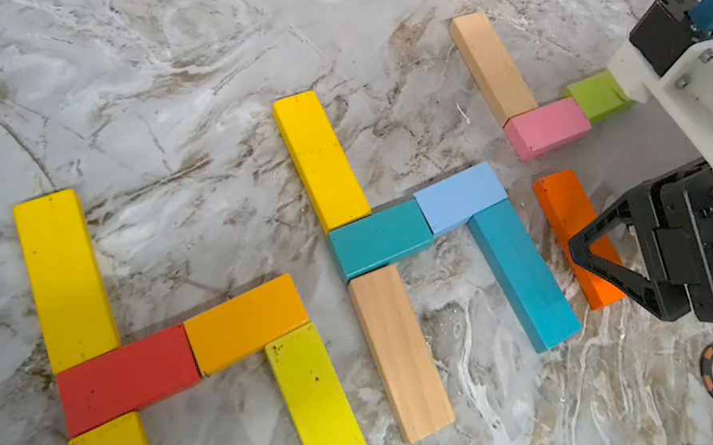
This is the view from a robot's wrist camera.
1. The point at (x=314, y=2) vs the point at (x=499, y=339): how much deeper into the scene is the first in cm? Leave out the unit.
7.3
2. Would you say the point at (x=699, y=254) or the wood bar near (x=491, y=67) is farther from the camera?
wood bar near (x=491, y=67)
3. Tell me how far into the scene the point at (x=507, y=93) sits, measured from the camera. [cm] Leave out the unit.
38.3
4. what depth is the point at (x=369, y=309) at
[cm] Leave out the unit.
31.4
5. what depth is the point at (x=38, y=372) at
[cm] Leave out the unit.
29.7
